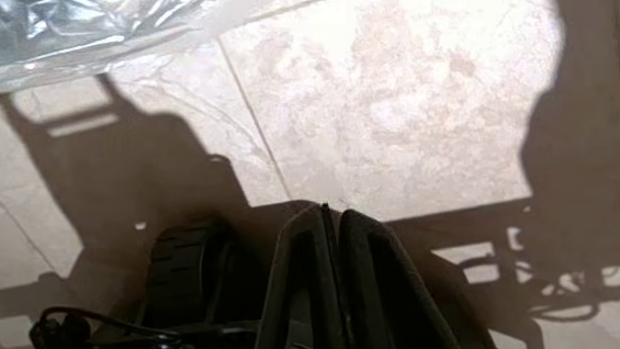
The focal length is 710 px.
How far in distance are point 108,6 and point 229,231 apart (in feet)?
1.48

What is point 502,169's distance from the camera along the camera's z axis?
659 mm

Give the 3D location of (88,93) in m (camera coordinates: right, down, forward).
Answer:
(-0.203, -0.073, 0.655)

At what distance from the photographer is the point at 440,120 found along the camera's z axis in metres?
0.63

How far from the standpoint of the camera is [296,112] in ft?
2.12

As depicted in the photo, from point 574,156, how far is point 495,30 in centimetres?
14.7

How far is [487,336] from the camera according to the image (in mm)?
802

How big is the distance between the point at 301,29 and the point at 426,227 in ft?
0.79

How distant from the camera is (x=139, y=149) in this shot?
690 mm

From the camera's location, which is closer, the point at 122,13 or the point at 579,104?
the point at 122,13

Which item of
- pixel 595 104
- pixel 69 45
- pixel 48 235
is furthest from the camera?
pixel 48 235

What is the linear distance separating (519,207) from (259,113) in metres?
0.26

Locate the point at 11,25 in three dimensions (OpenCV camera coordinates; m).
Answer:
(-0.114, -0.056, 0.275)

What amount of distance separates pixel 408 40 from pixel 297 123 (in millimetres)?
125

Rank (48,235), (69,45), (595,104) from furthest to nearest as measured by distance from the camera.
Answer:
(48,235), (595,104), (69,45)

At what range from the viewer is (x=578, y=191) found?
0.67m

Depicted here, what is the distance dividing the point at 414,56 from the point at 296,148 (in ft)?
0.46

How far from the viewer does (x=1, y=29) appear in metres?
0.28

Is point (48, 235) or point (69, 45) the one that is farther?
point (48, 235)

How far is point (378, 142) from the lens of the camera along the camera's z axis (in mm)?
656

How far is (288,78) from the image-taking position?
24.60 inches

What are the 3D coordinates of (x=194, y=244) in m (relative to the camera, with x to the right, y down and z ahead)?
(-0.108, 0.066, 0.659)
